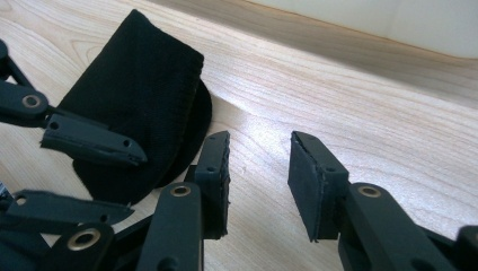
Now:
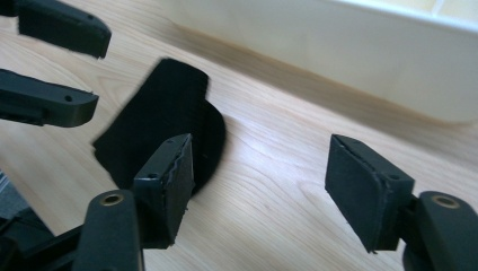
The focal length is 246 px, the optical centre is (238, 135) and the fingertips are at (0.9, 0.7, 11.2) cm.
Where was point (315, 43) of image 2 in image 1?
out of view
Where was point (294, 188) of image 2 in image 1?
[276, 146]
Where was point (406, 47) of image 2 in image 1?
out of view
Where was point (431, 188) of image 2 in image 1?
[440, 139]
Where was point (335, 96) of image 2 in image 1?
[328, 41]
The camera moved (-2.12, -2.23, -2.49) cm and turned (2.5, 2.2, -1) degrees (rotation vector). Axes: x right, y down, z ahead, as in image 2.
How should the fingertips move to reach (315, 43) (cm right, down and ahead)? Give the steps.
Same point in image 1: out of view, so can't triangulate
Estimated depth ≈ 15.3 cm
Right of the camera = (x − centre x) × depth / focal length = (315 − 238) × 15.3 / 246 = 4.8 cm
Down from the camera = (y − centre y) × depth / focal length = (43 − 135) × 15.3 / 246 = -5.7 cm
Offset = (right, down, depth) − fingertips = (4.8, -5.7, 15.3) − (0.9, 0.7, 11.2) = (3.9, -6.4, 4.1) cm
Between the fingers? no
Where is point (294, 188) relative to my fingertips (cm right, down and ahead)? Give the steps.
Same point in image 1: (276, 146)
Lens distortion: small
Corrected for the turn = (276, 146) rotated by (-2.5, -2.2, 1) degrees = (266, 157)
Parallax in y = 157 − 188 = -31 px
Pixels from centre = 157 − 135 = 22 px
Depth = (focal length × move down − pixels from centre × move ahead) / parallax = (246 × (-2.23) − 22 × (-2.49)) / (-31) = (-548.58 − (-54.78)) / (-31) = -493.8 / (-31) = 15.9 cm
Right of the camera = (x − centre x) × depth / focal length = (294 − 238) × 15.9 / 246 = 3.6 cm
Down from the camera = (y − centre y) × depth / focal length = (188 − 135) × 15.9 / 246 = 3.4 cm
Offset = (right, down, depth) − fingertips = (3.6, 3.4, 15.9) − (0.9, 0.7, 11.2) = (2.7, 2.7, 4.7) cm
Between the fingers? no
